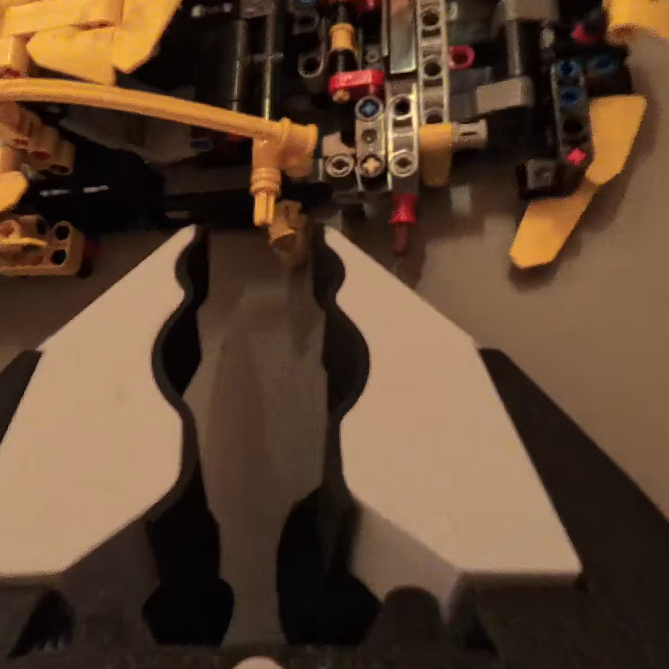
The spot at x=347, y=536 closer than the spot at x=103, y=319?

Yes

closer to camera: the spot at x=127, y=633 or the spot at x=523, y=116?

spot at x=127, y=633

What's the depth to the spot at x=512, y=510, in cm? Leave out the unit.

7

How far is the spot at x=502, y=489 from where the picture was taken, in cm? Leave out the unit.

8

Can you measure the spot at x=231, y=274 to the spot at x=347, y=536, in cm? Leave out the unit.

12

